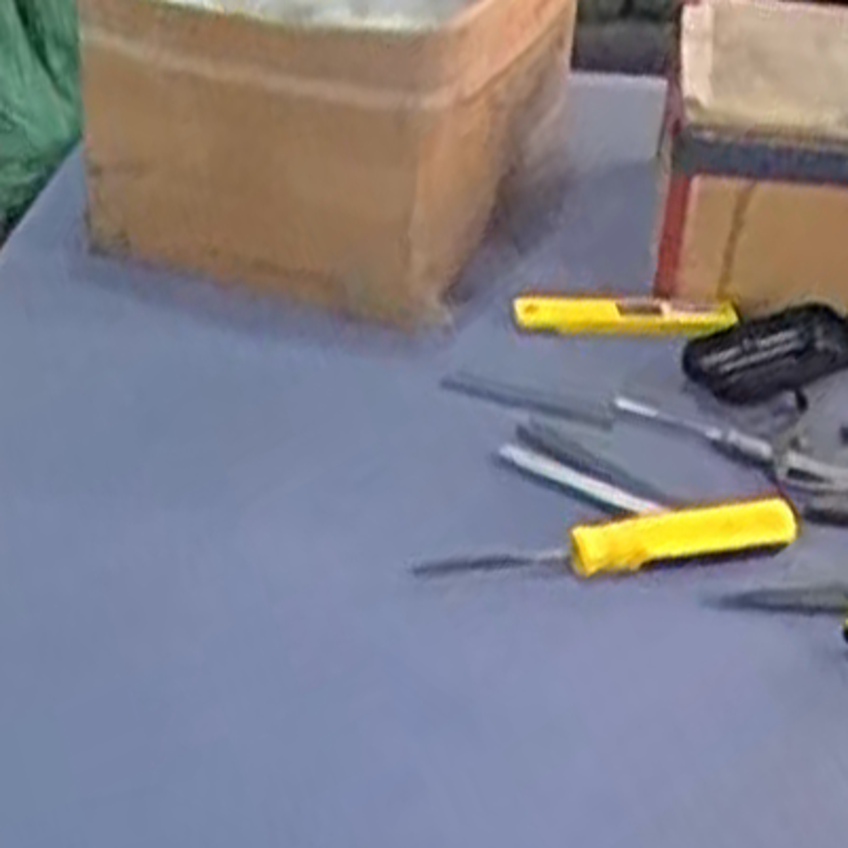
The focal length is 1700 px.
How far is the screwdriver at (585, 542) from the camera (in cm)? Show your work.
Edges: (416, 575), (801, 519)
Real size across the view ≈ 19.5 cm
Size in pixels = √((801 - 416)² + (575 - 519)²) = 389 px
Distance from the camera = focal length × real size / size in pixels = 1700 × 19.5 / 389 = 85.2 cm
